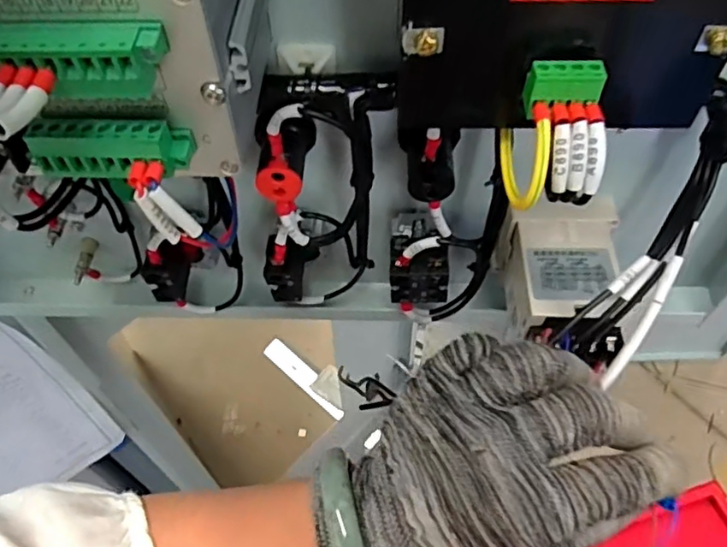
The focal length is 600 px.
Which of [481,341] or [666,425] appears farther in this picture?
[666,425]

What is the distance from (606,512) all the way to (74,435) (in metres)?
0.47

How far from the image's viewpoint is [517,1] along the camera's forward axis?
0.17 metres

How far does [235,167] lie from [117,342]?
2070 millimetres

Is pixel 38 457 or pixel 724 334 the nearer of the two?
pixel 38 457

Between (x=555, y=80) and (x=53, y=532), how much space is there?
0.28 metres

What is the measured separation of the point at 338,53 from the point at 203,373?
2087 millimetres

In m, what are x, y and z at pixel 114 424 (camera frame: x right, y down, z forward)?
(-0.231, 0.139, 0.548)

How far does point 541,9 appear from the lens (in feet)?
0.59

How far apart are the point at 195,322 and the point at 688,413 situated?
167.0cm

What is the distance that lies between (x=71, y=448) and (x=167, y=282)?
0.31 m

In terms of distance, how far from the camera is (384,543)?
0.24m

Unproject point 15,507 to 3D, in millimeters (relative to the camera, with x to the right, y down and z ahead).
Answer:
(-172, 115, 291)

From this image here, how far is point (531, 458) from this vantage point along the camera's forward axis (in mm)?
213

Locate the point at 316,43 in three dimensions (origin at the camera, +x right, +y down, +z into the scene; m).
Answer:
(-0.019, -0.094, 0.243)

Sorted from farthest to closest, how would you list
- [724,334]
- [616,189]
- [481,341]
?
[724,334], [616,189], [481,341]

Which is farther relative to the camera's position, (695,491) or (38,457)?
(695,491)

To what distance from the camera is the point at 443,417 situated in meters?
0.23

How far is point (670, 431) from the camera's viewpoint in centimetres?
184.2

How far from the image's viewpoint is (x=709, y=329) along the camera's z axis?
184.2 cm

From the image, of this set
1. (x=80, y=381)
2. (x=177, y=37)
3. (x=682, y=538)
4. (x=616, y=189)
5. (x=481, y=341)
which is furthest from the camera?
(x=682, y=538)

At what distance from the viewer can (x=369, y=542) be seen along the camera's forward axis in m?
0.24

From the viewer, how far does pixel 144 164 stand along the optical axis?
0.18 meters
